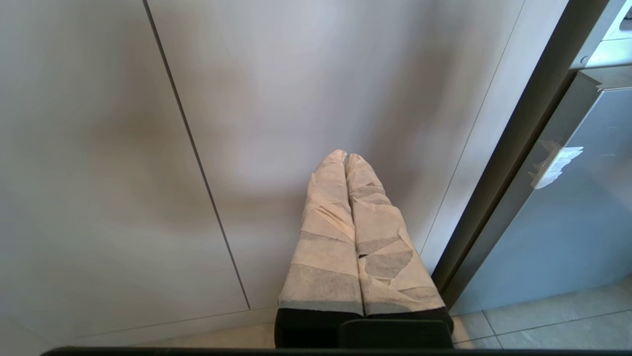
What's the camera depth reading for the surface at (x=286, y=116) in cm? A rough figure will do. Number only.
47
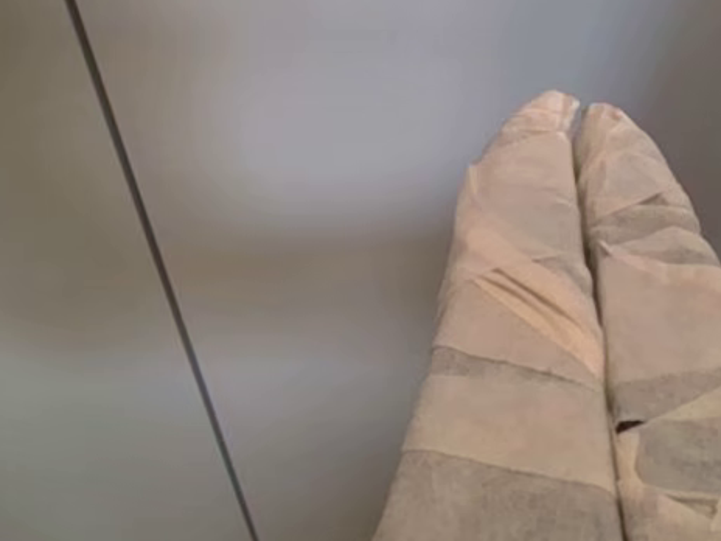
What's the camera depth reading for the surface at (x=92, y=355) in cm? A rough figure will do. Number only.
64
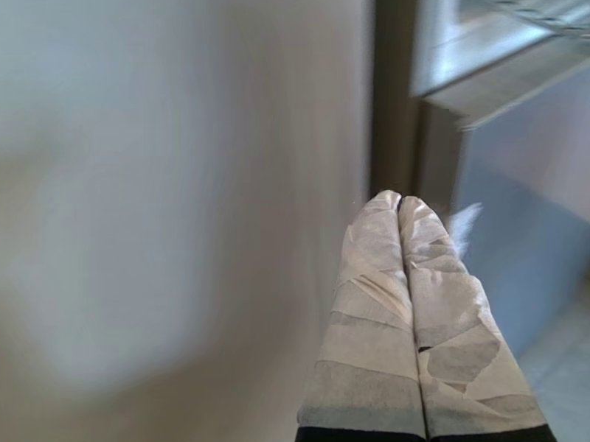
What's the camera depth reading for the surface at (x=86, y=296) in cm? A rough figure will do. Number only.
36
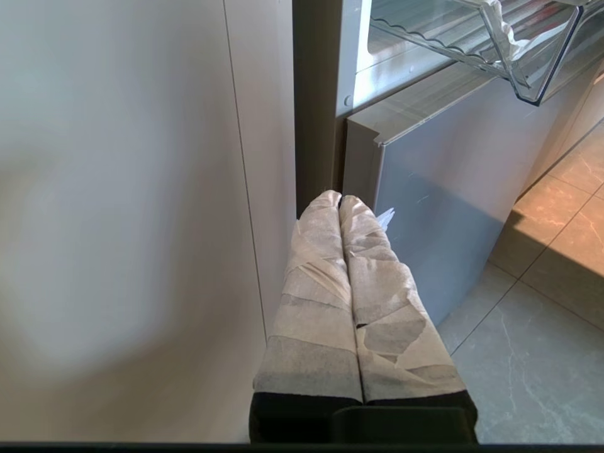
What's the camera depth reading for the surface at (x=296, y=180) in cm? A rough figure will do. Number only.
51
